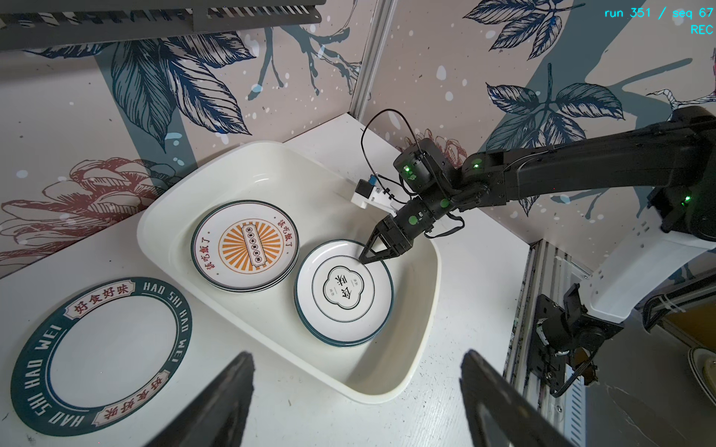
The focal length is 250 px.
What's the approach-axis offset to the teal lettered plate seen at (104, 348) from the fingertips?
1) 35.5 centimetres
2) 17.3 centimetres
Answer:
2
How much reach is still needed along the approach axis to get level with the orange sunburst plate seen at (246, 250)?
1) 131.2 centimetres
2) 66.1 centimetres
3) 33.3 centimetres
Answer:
3
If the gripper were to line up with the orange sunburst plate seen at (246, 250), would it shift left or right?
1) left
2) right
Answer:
1
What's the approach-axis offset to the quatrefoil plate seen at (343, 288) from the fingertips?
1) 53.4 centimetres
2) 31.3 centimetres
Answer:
2
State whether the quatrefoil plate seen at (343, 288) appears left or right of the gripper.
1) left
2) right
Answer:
1
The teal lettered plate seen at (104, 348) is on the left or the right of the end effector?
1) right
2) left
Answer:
2
